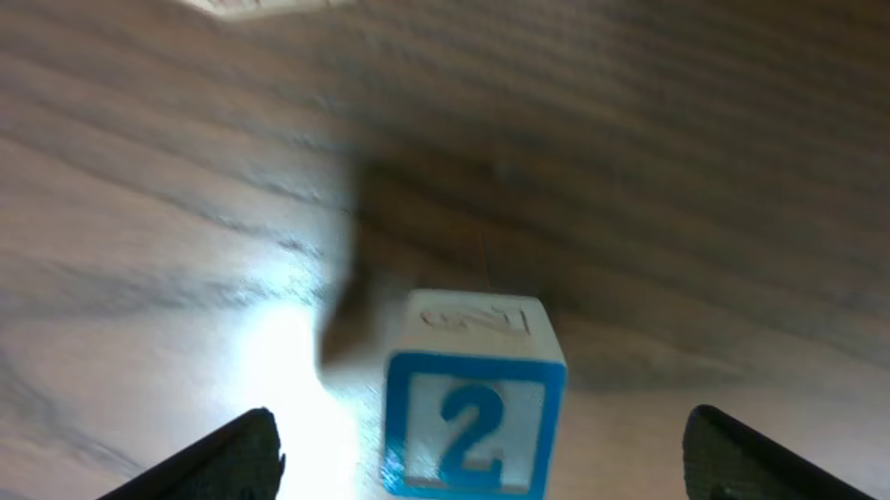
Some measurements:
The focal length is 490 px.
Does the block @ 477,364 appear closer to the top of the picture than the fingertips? yes
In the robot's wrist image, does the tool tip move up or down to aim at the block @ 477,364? up
